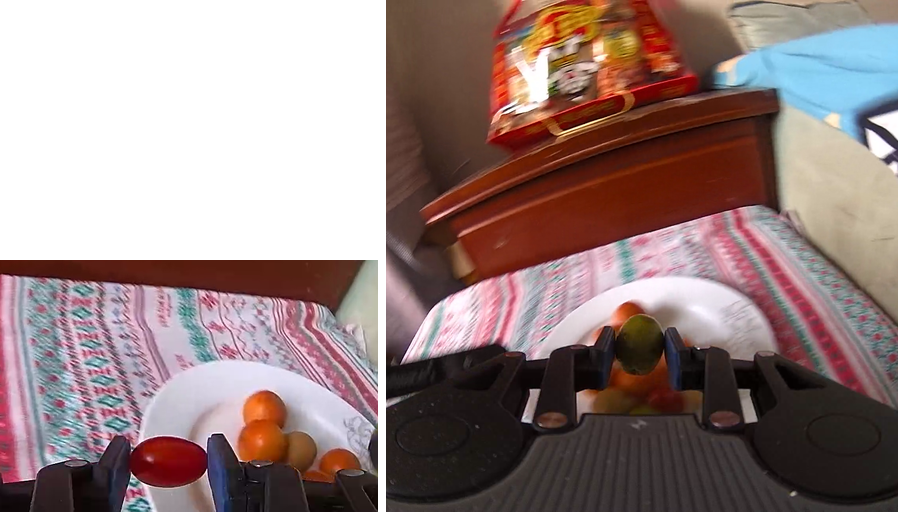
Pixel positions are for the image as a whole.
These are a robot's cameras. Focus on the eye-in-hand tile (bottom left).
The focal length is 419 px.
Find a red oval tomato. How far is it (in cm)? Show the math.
Pixel: (168, 461)
Opposite edges: (168, 436), (168, 488)
Size in pixels = 488 - 436 = 52 px
True size ≈ 1.8 cm
Distance from the camera = focal length · true size / size in pixels = 419 · 1.8 / 52 = 14.5 cm
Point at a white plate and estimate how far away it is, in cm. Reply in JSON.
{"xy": [188, 406], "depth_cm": 26.6}
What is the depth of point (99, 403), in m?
0.25
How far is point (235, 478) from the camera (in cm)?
10.7
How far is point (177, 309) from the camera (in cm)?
35.8
